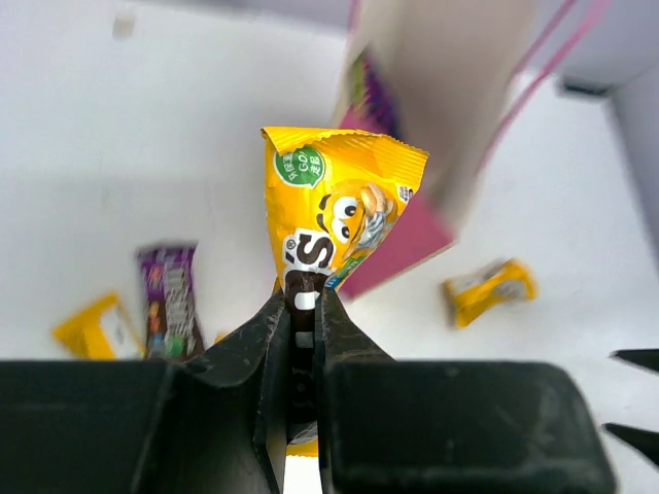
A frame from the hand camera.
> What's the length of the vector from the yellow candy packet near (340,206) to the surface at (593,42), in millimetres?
As the crow flies, the yellow candy packet near (340,206) to the surface at (593,42) is 770 mm.
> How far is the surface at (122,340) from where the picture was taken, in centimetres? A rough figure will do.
The surface at (122,340) lies at roughly 39 cm from the camera.
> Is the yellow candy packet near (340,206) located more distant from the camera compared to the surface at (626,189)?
no
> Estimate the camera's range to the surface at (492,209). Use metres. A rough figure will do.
Looking through the camera, the surface at (492,209) is about 0.60 m away.
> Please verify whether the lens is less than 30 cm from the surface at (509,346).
no
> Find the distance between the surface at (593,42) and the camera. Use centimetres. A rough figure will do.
From where the picture was taken, the surface at (593,42) is about 67 cm away.
